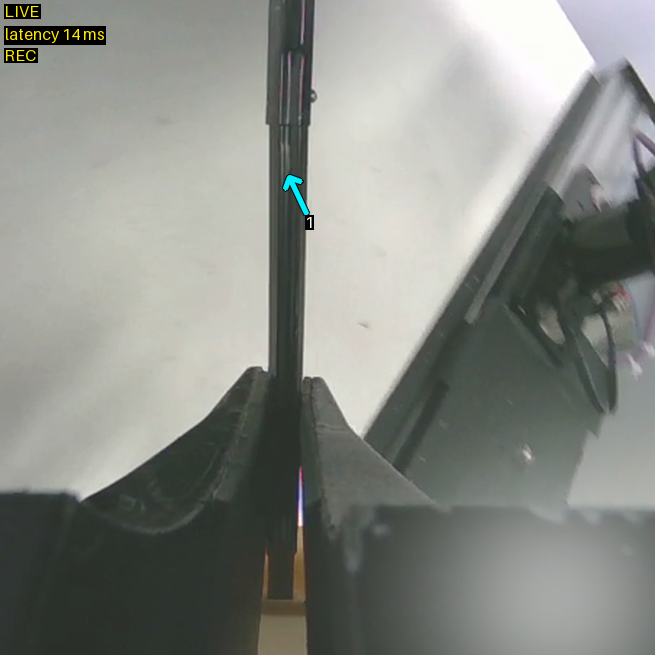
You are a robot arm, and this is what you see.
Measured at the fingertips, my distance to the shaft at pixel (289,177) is fifty-four millimetres.
